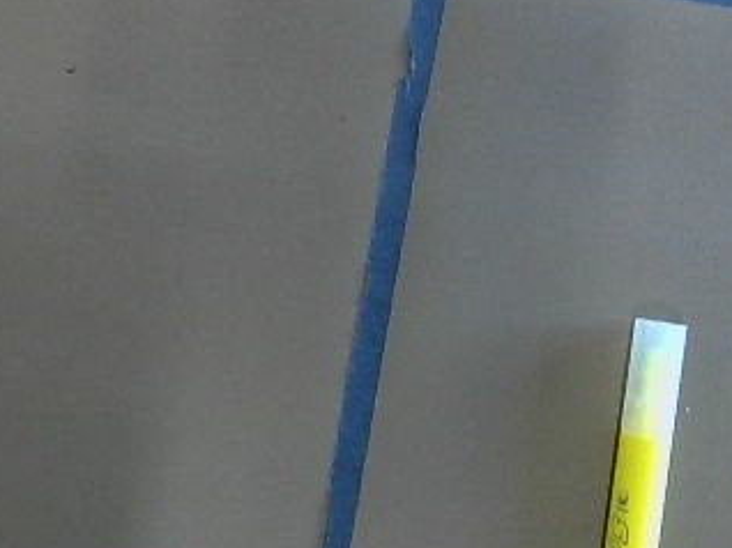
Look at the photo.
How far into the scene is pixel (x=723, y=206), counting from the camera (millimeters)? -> About 355 millimeters.
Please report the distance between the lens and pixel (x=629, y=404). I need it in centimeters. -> That's 35.1 centimeters.
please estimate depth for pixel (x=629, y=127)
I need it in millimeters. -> That's 351 millimeters.
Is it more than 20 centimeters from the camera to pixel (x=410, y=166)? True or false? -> True
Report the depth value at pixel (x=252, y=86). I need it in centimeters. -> Its depth is about 33.7 centimeters.
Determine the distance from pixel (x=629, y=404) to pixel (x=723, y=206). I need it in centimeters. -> I'd say 7.0 centimeters.
